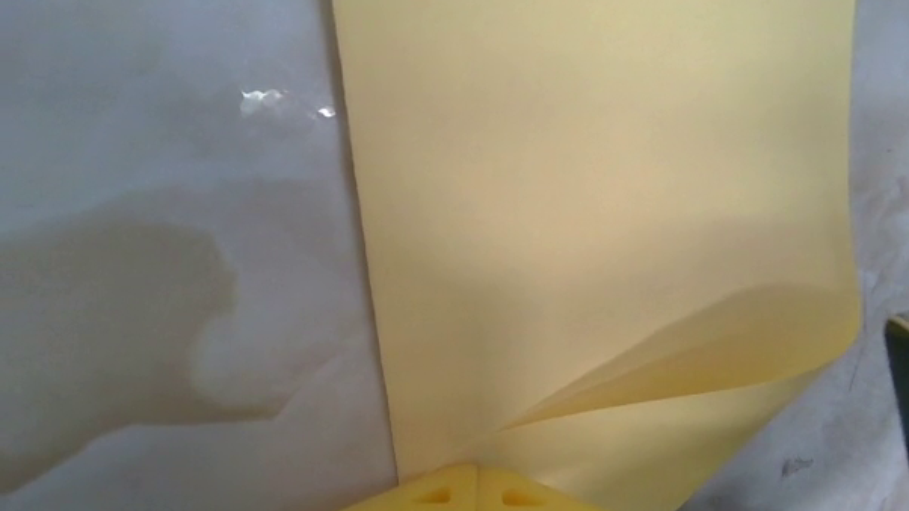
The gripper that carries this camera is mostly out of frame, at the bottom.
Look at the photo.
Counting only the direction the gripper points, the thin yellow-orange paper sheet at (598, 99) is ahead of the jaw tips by 0.7 inches.
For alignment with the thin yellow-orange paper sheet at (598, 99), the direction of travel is right.
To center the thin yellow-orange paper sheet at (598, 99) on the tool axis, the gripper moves 0.7 inches right and 2.3 inches up.
